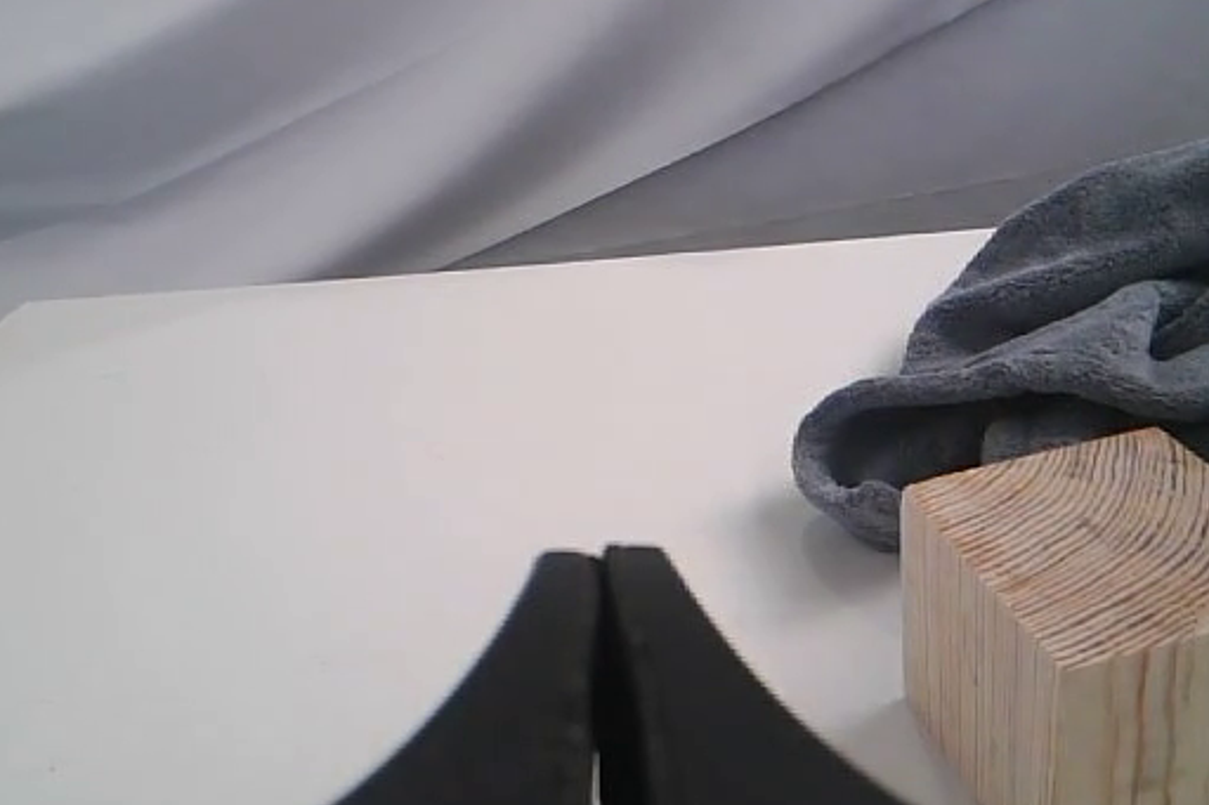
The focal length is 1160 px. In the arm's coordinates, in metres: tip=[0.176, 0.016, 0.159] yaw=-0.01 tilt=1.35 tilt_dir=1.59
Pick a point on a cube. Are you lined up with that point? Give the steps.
Cube: pixel (1115, 662)
Going straight down, the gripper lands: below the image
Offset right in the image ≈ 0.096 m
Offset up in the image ≈ 0.091 m
Image right, in the arm's axes = (cos(yaw), sin(yaw)) = (cos(-0.01), sin(-0.01)) = (1.000, -0.010)
Image up, in the arm's axes = (-sin(yaw), cos(yaw)) = (0.010, 1.000)
Move = offset right × image right + offset up × image up = 0.096 × (1.000, -0.010) + 0.091 × (0.010, 1.000) = (0.097, 0.090) m
Target = tip + move = (0.176, 0.016) + (0.097, 0.090) = (0.273, 0.106) m
Length of the move = √(0.097² + 0.090²) = 0.132 m
Lined up (within 0.02 m)? 0.132 ≥ 0.02, so no
